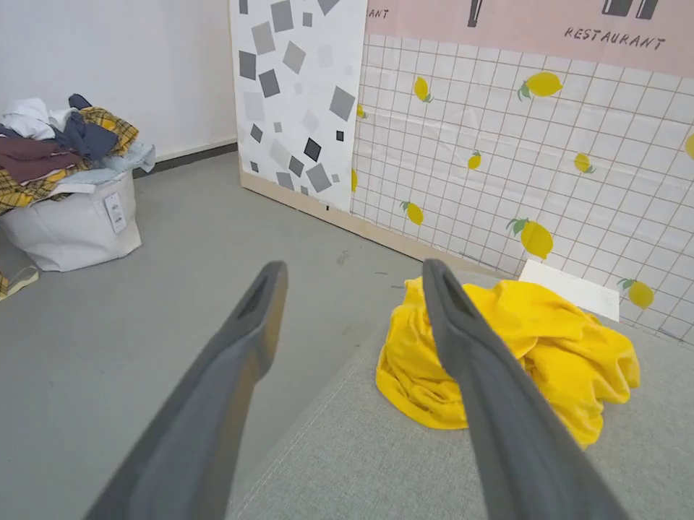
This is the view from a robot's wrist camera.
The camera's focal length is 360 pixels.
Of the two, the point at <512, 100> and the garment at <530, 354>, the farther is the point at <512, 100>.
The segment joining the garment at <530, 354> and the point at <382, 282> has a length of 30.5 inches.
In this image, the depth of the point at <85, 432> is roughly 25.4 inches.
